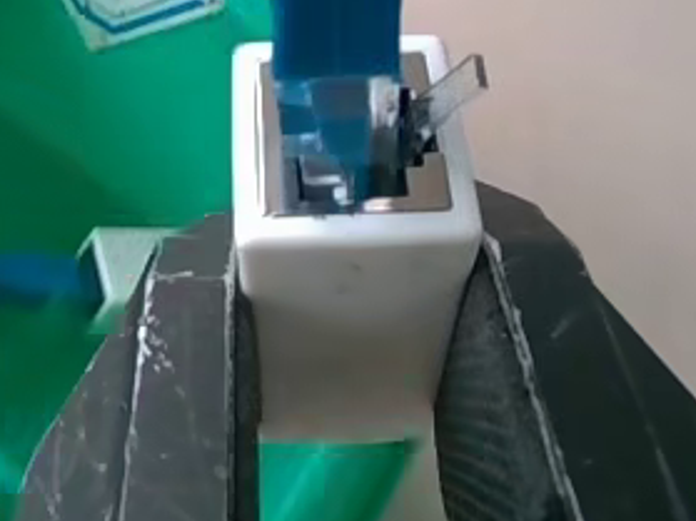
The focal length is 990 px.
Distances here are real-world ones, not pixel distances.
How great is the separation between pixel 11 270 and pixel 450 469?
16.9cm

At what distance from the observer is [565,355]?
70 millimetres

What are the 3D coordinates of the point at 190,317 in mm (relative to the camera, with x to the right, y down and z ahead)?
(-12, 4, 72)

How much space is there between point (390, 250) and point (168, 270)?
0.017m

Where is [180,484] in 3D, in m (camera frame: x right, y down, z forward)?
(-0.010, 0.014, 0.061)

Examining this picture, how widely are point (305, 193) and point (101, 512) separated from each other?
0.100 feet

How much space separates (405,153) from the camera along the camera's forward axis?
0.079 m

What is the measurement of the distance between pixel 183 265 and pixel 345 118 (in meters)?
0.017

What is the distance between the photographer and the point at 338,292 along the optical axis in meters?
0.079

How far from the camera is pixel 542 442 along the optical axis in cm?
6.4

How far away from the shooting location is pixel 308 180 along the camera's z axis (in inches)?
3.11

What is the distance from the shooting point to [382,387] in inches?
3.48

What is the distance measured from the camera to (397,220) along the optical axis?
7.6cm

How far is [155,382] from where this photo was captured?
0.067 meters

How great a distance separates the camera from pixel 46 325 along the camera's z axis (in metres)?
0.225

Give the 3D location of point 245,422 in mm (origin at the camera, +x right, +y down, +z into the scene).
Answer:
(-7, 11, 66)
